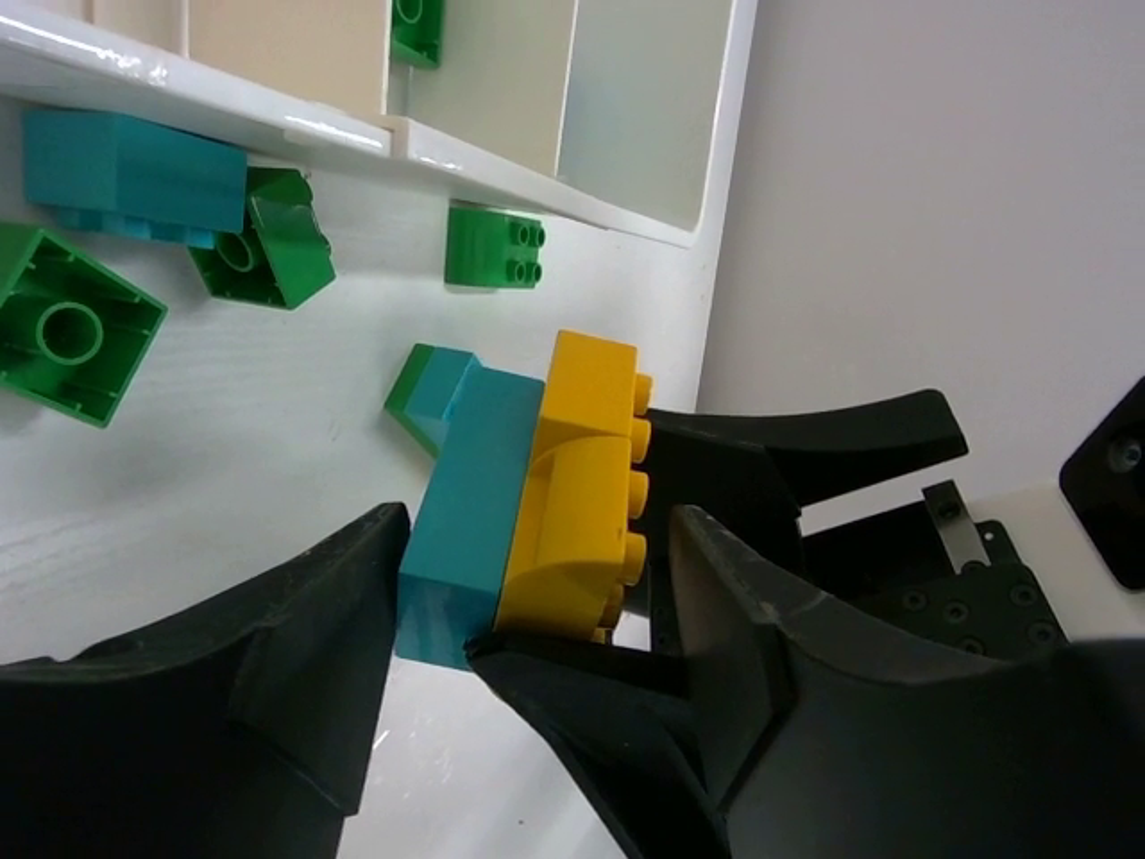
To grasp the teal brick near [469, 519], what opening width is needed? 0.019 m
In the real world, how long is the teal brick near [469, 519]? 0.066 m
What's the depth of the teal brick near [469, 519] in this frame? 0.137 m
